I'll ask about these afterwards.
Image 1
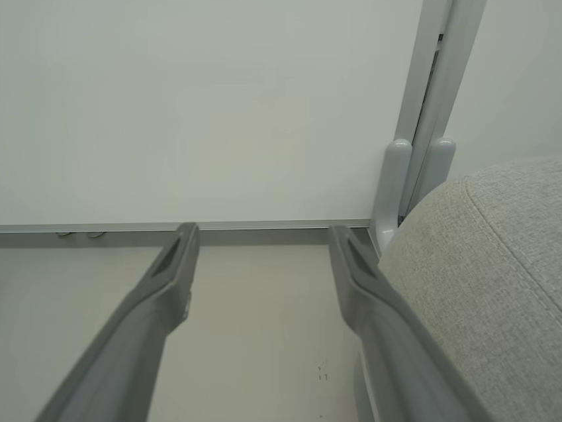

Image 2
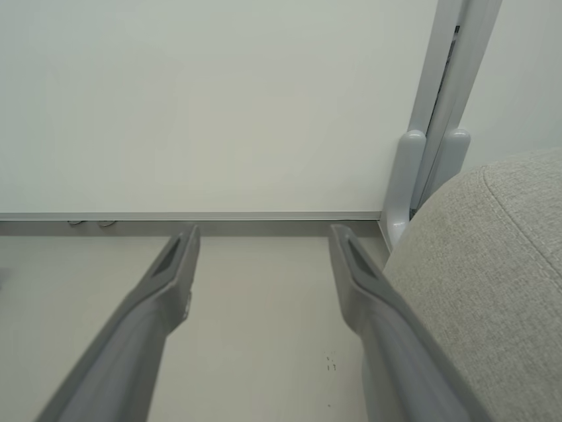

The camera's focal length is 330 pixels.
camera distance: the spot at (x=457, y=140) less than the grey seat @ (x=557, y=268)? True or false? False
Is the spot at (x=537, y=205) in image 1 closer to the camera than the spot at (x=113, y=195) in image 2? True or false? True
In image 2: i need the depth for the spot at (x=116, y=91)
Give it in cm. 45.8
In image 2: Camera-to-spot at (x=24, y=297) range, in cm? 53.4
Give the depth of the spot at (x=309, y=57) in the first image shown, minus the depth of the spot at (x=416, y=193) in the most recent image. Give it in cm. -13.4
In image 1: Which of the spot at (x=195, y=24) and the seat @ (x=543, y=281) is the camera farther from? spot at (x=195, y=24)
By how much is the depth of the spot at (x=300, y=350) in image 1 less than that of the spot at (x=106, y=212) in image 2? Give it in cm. 10.7
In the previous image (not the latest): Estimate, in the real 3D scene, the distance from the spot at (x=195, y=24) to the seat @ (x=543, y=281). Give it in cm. 43.6
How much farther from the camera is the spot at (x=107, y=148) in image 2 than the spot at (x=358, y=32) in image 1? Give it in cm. 8.6
